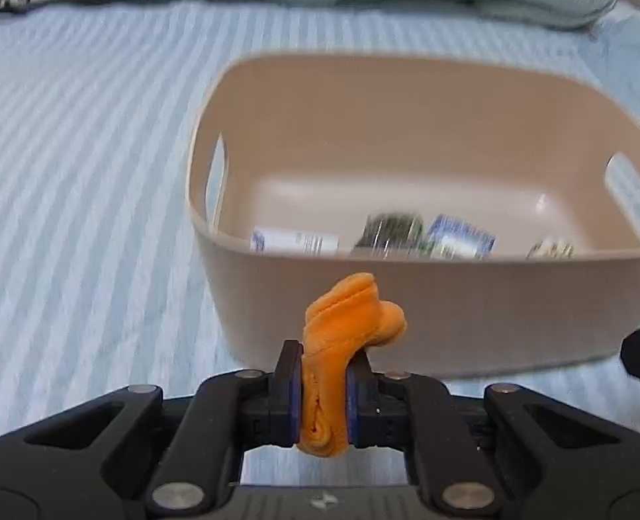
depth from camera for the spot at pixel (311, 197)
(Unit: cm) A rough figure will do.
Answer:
Around 39 cm.
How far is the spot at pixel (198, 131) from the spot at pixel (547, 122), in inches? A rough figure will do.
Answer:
Around 11 in.
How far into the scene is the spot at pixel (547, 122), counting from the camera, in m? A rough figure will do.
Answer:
Around 0.37 m.
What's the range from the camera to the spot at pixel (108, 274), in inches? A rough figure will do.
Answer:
Around 13 in.
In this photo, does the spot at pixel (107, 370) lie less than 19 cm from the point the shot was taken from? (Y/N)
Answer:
N.
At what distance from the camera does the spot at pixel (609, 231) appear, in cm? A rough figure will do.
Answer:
Around 34 cm.
